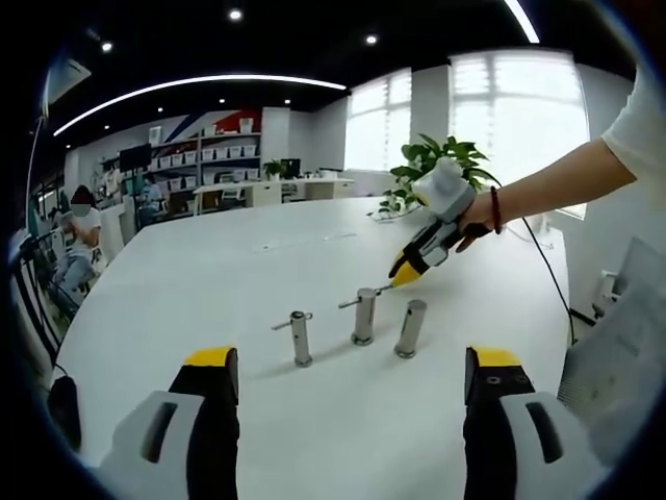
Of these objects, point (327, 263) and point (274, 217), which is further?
point (274, 217)

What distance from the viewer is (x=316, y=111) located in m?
5.182

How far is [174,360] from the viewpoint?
0.170 m

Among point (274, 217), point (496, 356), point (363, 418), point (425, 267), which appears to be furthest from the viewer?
point (274, 217)

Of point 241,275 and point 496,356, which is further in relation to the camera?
point 241,275

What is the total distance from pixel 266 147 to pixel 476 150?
5.371m

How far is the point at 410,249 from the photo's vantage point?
338 mm

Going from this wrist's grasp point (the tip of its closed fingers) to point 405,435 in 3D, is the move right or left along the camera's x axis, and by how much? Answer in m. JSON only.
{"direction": "right", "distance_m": 0.045}

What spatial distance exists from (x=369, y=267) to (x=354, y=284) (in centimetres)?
7.8

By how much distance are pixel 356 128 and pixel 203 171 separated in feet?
11.770

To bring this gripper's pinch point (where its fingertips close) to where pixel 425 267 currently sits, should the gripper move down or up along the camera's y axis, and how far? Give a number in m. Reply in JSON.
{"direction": "up", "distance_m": 0.039}

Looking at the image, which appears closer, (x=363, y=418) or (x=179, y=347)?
(x=363, y=418)

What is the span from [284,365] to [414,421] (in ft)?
0.455

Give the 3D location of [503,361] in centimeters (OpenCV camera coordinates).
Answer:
(7.4, 5.1, 7.5)

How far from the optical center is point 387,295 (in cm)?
33.7

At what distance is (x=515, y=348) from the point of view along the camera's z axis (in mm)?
207

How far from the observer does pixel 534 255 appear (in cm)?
54.9

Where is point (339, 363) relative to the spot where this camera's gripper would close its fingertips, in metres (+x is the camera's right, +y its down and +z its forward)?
(-0.010, 0.055, 0.094)

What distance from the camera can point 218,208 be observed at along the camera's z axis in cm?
417.9

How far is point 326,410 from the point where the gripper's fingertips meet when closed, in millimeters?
89

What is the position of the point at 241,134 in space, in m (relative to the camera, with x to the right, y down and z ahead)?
(-2.520, -2.871, 4.334)

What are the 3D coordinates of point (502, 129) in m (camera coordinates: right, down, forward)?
(1.726, -1.374, 1.693)

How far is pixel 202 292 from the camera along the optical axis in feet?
1.011

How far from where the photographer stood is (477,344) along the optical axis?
227 mm

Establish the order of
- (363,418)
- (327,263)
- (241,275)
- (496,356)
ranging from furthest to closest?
1. (327,263)
2. (241,275)
3. (363,418)
4. (496,356)

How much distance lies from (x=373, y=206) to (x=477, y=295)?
2.708ft

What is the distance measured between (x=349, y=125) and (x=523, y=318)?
4809mm
